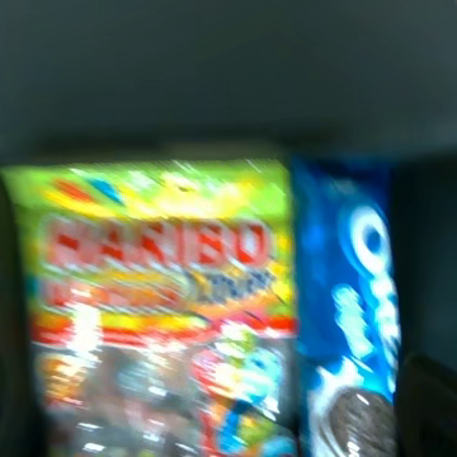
How far across, left or right, is the lid near (221, 64) from the jaws? 0.9 cm right
Give the depth of the Haribo packet near (152, 292) relative to the camera. 19.5 cm
What's the remaining forward stroke to the lid near (221, 64)? 8.2 cm
What direction, left or right, puts the gripper in line with the Oreo packet near (348, 305)? right
Quick one: lateral offset from the jaws to the Haribo packet near (152, 292)? 2.1 cm left
